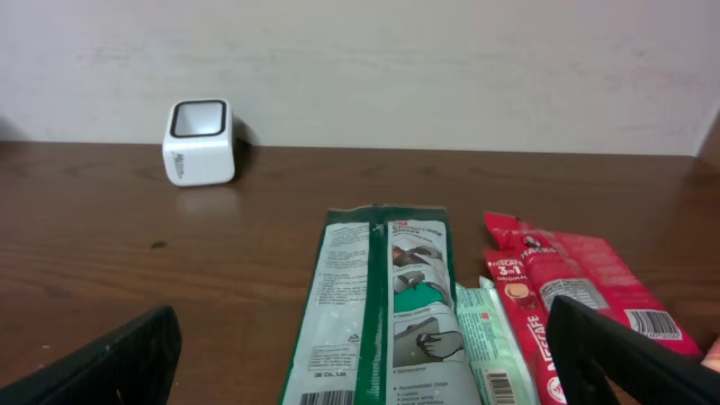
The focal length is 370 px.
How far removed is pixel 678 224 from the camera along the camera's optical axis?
1.397 ft

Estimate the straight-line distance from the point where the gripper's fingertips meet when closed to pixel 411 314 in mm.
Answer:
191

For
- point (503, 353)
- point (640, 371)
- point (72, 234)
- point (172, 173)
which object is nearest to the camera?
point (640, 371)

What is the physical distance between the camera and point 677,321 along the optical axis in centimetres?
30.7

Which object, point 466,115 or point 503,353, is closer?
point 503,353

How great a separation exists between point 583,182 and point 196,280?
512mm

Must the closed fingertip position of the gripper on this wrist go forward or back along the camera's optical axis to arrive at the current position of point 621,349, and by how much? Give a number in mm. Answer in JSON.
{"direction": "back", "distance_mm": 25}

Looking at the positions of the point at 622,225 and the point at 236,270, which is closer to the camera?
the point at 236,270

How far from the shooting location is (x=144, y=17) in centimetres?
52.0

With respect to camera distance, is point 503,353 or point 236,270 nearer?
point 503,353

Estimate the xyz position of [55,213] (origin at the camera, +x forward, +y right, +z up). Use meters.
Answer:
(0.436, -0.364, -0.015)

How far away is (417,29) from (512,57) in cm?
14.5

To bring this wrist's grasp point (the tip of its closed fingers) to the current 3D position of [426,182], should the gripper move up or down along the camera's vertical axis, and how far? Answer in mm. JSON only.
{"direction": "up", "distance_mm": 60}

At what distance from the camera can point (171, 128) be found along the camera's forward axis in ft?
1.582

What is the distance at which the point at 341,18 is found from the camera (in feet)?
1.681

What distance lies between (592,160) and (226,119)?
22.10 inches

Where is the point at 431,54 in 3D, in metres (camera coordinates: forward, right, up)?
(0.532, 0.109, 0.214)

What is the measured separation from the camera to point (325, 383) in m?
0.242

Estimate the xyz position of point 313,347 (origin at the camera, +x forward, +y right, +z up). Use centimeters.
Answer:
(27.0, -3.2, -10.8)

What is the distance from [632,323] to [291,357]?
10.07 inches

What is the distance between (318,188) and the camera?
1.606 ft

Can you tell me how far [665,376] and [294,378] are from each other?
23.2cm

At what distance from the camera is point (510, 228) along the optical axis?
366mm

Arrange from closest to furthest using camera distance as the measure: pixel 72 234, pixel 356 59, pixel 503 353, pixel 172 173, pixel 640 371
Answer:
pixel 640 371, pixel 503 353, pixel 72 234, pixel 172 173, pixel 356 59

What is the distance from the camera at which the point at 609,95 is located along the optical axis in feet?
1.815

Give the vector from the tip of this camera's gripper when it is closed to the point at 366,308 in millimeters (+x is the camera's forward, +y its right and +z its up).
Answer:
(197, 8, -51)

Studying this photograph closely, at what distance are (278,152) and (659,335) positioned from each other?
510mm
